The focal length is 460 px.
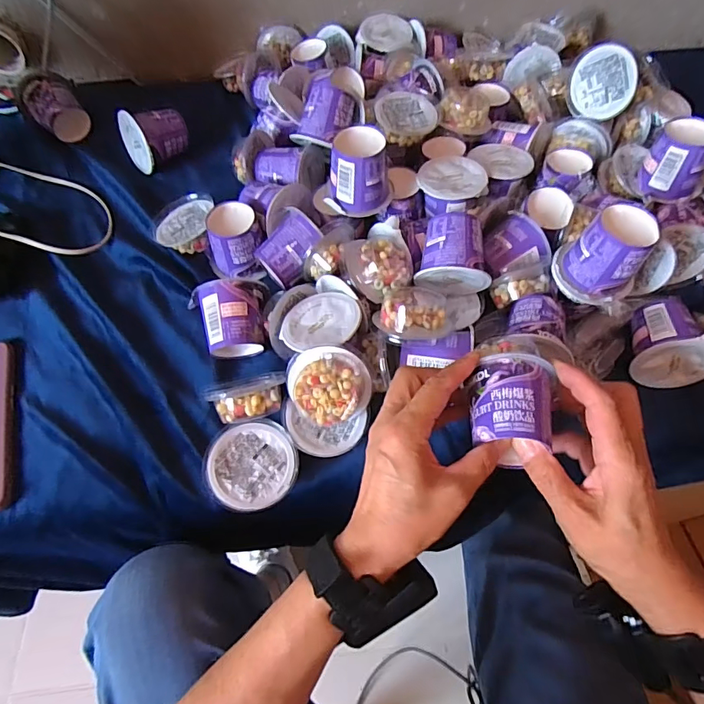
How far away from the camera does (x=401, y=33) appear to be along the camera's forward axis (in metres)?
0.61

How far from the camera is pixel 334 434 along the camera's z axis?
391mm

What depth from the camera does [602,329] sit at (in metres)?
0.44

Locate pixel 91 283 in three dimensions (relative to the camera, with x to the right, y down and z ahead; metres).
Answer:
(-0.268, -0.070, 0.471)

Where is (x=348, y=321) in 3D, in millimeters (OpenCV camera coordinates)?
(-3, -26, 388)

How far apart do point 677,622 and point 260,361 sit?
36.2 centimetres

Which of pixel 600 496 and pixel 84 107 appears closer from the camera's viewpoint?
pixel 600 496

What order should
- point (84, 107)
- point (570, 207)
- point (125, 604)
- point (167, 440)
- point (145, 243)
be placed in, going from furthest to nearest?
point (84, 107)
point (145, 243)
point (570, 207)
point (167, 440)
point (125, 604)

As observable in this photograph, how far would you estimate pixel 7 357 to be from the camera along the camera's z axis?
1.438 feet

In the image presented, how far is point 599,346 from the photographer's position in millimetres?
439

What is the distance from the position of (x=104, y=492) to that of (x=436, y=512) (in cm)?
27.5

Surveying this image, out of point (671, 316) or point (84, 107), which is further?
point (84, 107)

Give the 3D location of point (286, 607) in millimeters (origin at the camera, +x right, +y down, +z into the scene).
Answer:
(-40, 155, 279)

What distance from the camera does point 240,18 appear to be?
618 millimetres

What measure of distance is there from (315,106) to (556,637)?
0.60 metres

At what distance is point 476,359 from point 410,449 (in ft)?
0.28

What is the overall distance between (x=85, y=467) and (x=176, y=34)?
575 mm

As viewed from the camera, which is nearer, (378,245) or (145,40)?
(378,245)

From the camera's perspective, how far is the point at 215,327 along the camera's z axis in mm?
409

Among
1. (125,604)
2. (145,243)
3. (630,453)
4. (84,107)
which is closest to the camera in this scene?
(630,453)

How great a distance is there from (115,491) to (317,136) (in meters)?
0.39

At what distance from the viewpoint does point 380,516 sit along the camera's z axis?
0.28 metres

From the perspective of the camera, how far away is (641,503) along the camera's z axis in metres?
0.28
